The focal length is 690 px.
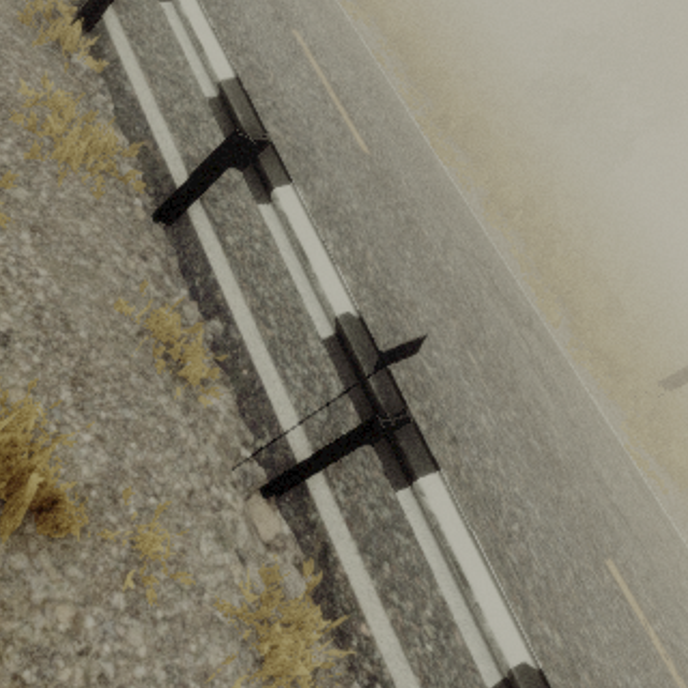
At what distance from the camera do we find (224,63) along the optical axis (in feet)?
15.6

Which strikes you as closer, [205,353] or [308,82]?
[205,353]

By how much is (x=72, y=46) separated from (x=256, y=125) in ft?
5.48

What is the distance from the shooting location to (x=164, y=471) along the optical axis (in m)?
3.55

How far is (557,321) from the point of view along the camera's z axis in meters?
11.9

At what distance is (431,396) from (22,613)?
389 cm

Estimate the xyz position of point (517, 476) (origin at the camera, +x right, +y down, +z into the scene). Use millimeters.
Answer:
(1516, 1159, 6310)

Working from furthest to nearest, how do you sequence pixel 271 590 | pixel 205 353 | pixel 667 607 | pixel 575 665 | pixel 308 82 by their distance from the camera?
pixel 308 82, pixel 667 607, pixel 575 665, pixel 205 353, pixel 271 590

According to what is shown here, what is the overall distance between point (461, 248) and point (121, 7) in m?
5.19

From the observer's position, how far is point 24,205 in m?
3.81

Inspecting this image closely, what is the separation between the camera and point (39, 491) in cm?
278

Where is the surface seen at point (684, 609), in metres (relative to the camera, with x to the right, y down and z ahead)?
(3.60, 2.80, 7.75)

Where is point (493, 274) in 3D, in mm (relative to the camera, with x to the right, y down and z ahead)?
(2087, -1015, 9894)

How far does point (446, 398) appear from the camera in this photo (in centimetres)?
611

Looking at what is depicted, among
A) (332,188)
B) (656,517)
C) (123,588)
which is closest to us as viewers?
(123,588)

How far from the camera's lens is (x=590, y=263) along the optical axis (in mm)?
17156

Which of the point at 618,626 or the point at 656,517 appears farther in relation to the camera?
the point at 656,517

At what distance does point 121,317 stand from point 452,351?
374cm

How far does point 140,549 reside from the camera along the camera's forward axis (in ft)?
10.5

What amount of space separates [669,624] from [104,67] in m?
7.29

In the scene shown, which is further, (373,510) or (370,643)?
(373,510)

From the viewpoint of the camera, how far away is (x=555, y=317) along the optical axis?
12.4 meters
